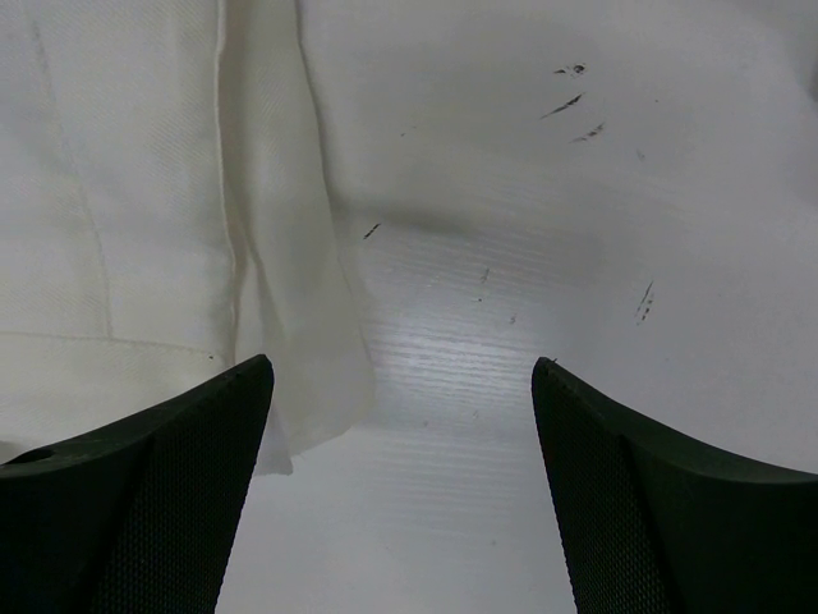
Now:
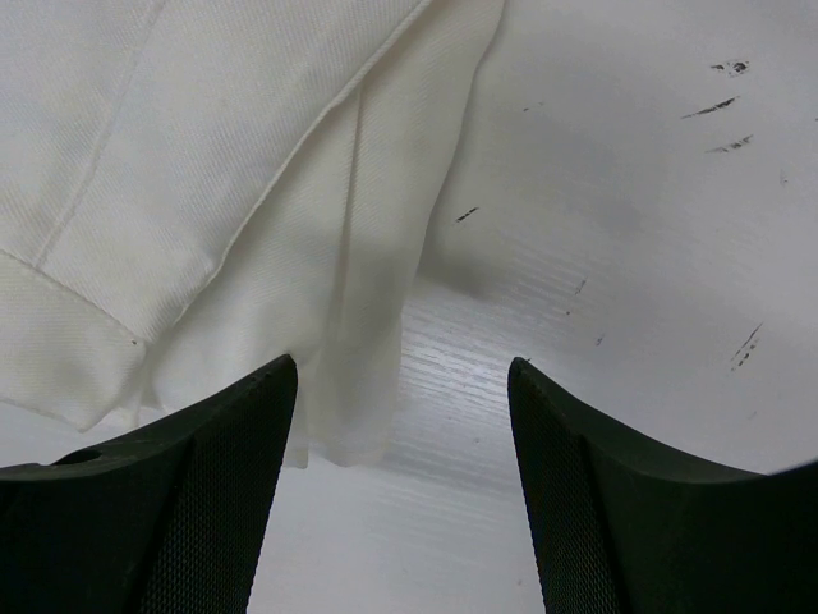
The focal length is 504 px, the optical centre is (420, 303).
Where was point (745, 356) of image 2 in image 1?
[646, 310]
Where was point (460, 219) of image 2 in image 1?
[367, 236]
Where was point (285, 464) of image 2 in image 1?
[261, 467]
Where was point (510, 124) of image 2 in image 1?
[393, 149]
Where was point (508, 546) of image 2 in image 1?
[476, 512]
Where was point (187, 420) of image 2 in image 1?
on the gripper
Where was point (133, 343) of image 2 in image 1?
moved
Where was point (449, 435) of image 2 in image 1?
[400, 422]
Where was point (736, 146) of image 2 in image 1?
[592, 134]
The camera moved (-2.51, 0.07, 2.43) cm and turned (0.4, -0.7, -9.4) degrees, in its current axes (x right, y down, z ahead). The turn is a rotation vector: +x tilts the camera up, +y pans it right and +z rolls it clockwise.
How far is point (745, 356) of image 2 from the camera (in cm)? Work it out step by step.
Same point in image 1: (646, 310)
Lens distortion: small
With the camera's turn undone = (646, 310) rotated by (-0.4, 0.7, 9.4) degrees = (649, 351)
Disparity in x = 649 − 745 = -96 px
Pixels from centre = 649 − 420 = 229 px
Depth = (focal length × move right − pixels from centre × move ahead) / disparity = (504 × (-2.51) − 229 × 2.43) / (-96) = (-1265.04 − 556.47) / (-96) = -1821.51 / (-96) = 19.0 cm
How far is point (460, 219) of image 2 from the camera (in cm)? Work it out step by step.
Same point in image 1: (367, 236)
Lens distortion: small
With the camera's turn undone = (367, 236) rotated by (-0.4, 0.7, 9.4) degrees = (385, 232)
Disparity in x = 385 − 460 = -75 px
Pixels from centre = 385 − 420 = -35 px
Depth = (focal length × move right − pixels from centre × move ahead) / disparity = (504 × (-2.51) − (-35) × 2.43) / (-75) = (-1265.04 − (-85.05)) / (-75) = -1179.99 / (-75) = 15.7 cm
